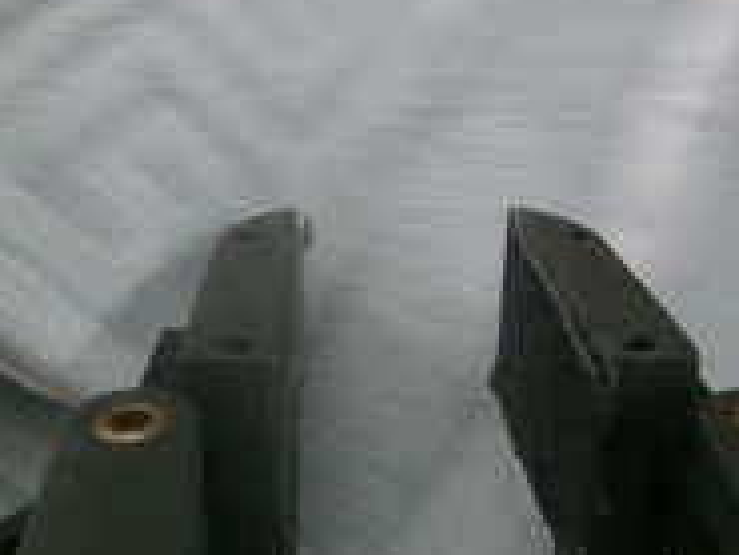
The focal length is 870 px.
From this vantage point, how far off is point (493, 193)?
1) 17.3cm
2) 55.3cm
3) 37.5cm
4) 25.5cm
1)
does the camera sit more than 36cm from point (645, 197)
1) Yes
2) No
2)
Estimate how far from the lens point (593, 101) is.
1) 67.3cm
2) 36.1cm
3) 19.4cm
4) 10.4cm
3)
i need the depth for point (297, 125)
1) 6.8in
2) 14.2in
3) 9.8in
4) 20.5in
1)
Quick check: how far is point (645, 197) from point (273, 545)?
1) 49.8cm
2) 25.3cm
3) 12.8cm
3)
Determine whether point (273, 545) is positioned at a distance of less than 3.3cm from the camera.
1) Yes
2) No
2)
